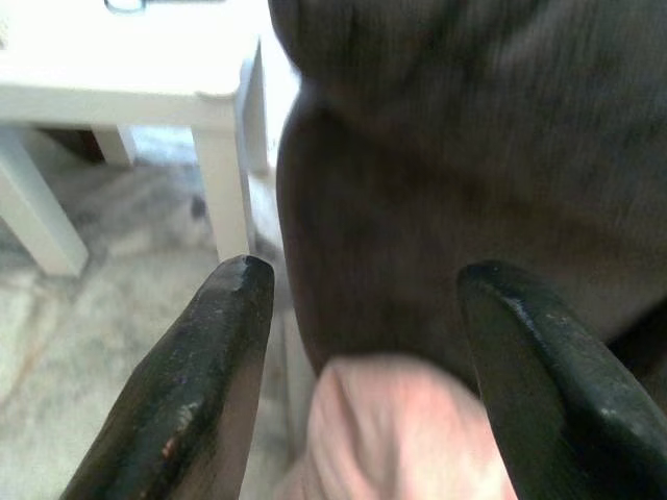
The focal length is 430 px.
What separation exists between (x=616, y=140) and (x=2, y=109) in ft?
1.755

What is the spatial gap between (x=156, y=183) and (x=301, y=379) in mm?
501

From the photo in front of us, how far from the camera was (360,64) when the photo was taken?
0.393 feet

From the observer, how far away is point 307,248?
24.4 centimetres

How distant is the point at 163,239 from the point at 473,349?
2.442ft

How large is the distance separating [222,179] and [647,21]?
1.510 feet

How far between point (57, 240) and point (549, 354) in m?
0.708

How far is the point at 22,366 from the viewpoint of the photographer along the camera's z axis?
1.879 ft

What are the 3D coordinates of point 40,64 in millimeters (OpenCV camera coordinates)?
(-299, -185, 426)

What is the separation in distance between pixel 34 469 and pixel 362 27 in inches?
24.18

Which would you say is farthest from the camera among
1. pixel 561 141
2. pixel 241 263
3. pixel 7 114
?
pixel 7 114

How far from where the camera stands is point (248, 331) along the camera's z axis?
0.232ft

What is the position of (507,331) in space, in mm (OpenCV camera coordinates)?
(30, 15, 73)

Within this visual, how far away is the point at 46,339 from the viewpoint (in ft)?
1.973

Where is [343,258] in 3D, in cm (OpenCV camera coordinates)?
(0.4, 0.7, 23.4)

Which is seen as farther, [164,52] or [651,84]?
[164,52]

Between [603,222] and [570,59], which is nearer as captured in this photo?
[570,59]

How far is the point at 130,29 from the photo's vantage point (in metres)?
0.486

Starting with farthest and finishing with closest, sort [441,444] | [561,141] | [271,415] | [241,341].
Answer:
[271,415]
[441,444]
[561,141]
[241,341]

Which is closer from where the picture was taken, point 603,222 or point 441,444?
point 603,222

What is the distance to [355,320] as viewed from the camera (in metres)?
0.280

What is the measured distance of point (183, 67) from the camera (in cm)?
44.0

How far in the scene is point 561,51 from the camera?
0.104 metres
